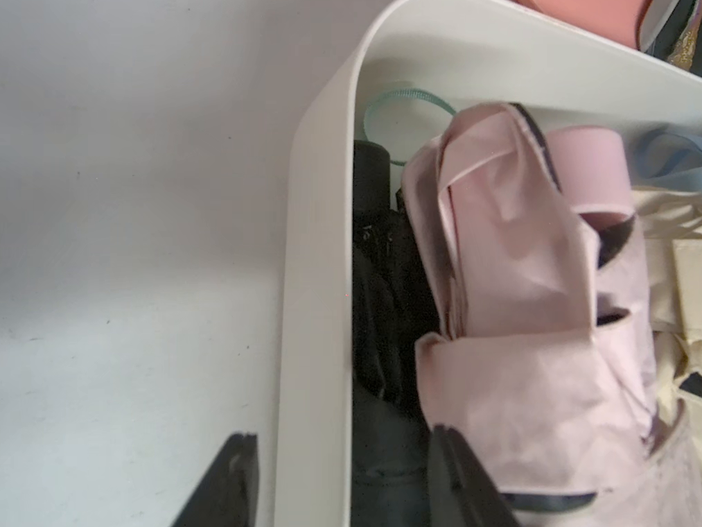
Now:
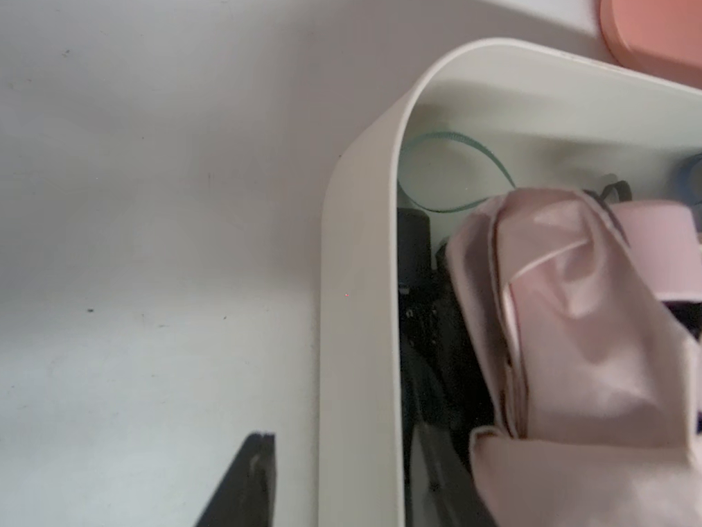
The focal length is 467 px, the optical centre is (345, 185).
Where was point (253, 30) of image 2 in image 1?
[116, 11]
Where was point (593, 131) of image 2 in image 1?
[490, 90]
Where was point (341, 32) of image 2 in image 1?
[221, 6]
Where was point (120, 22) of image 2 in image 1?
out of view
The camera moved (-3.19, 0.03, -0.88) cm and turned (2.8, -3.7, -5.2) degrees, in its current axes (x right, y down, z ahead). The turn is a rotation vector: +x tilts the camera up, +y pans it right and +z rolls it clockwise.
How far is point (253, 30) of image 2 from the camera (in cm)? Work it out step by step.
In image 1: (116, 11)
Lens distortion: small, but non-square pixels can throw off triangulation
Depth ≈ 19.9 cm
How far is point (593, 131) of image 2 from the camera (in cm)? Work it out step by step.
In image 1: (490, 90)
Lens distortion: small
Without the rotation = (490, 90) rotated by (-2.8, 3.7, 5.2) degrees = (530, 127)
Parallax in x = 530 - 593 = -63 px
Pixels from centre = 530 - 345 = 185 px
Depth = (focal length · move right - pixels from centre · move ahead) / parallax = (467 · (-3.19) - 185 · (-0.88)) / (-63) = (-1489.73 - (-162.8)) / (-63) = -1326.93 / (-63) = 21.1 cm
